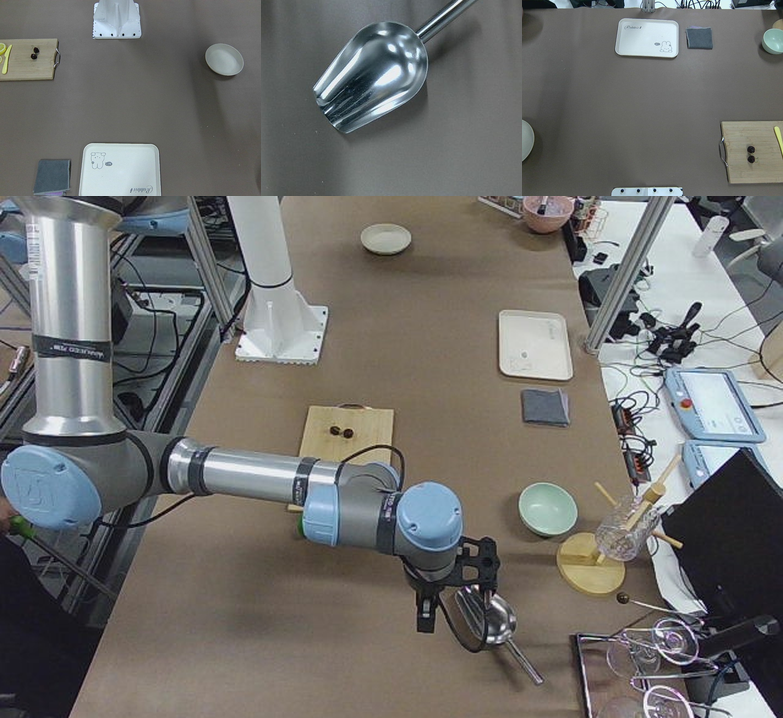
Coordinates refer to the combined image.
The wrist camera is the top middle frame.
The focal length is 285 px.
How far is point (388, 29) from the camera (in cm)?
31.8
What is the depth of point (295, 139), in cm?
35.2
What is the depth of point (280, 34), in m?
0.361
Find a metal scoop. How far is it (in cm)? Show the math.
Position in the image: (373, 75)
Endpoints: (390, 22), (425, 80)
Size in pixels = √((425 − 390)² + (80 − 22)²) = 68 px
Real size ≈ 7.6 cm
Distance = focal length × real size / size in pixels = 285 × 7.6 / 68 = 31.9 cm
